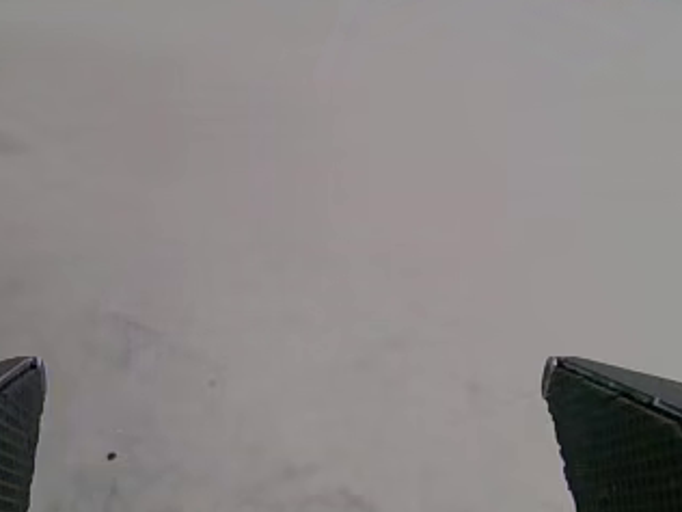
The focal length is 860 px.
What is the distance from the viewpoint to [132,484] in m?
0.19

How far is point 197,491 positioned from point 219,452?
13 mm

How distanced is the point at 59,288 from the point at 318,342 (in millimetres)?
81

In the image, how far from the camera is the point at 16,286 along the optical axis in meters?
0.25

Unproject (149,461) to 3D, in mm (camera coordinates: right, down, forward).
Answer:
(-46, 50, 199)

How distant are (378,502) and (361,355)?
0.05 m

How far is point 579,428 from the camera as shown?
9.9cm

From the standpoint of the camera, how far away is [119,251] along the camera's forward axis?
0.27 meters

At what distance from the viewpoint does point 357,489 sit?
0.20 metres

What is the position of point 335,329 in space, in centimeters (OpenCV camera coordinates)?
(-0.2, 2.2, 25.2)

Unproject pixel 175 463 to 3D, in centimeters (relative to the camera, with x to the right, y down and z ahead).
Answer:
(-4.0, 5.0, 20.0)

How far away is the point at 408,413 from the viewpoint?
0.23 metres

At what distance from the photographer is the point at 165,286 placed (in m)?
0.26

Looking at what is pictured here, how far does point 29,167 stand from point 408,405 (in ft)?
0.57

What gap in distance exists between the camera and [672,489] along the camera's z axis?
80 millimetres

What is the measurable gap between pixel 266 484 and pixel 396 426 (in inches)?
1.61

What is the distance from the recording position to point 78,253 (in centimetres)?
26.6

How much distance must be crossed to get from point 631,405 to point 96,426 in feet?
0.50
